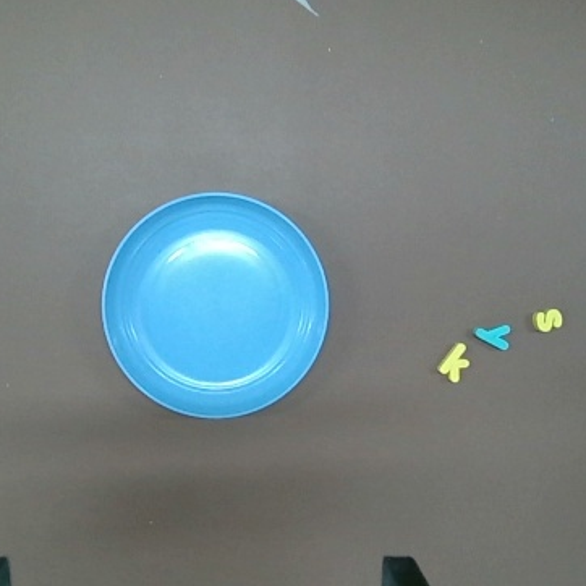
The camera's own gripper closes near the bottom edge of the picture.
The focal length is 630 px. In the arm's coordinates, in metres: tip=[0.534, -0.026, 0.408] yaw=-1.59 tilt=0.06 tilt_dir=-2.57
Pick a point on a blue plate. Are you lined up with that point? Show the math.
Blue plate: pixel (217, 306)
Going straight down, the gripper lands at: (212, 341)
Offset right in the picture: about 0.005 m
Offset up in the picture: about 0.031 m
Picture right, in the arm's axes = (cos(yaw), sin(yaw)) = (cos(-1.59), sin(-1.59)) = (-0.019, -1.000)
Picture up, in the arm's axes = (-sin(yaw), cos(yaw)) = (1.000, -0.019)
Move = offset right * picture right + offset up * picture up = 0.005 * (-0.019, -1.000) + 0.031 * (1.000, -0.019) = (0.031, -0.006) m
Goal = tip + move = (0.534, -0.026) + (0.031, -0.006) = (0.565, -0.032) m
Length of the move = sqrt(0.031^2 + (-0.006)^2) = 0.032 m
Lined up (within 0.02 m)? 0.032 >= 0.02, so no
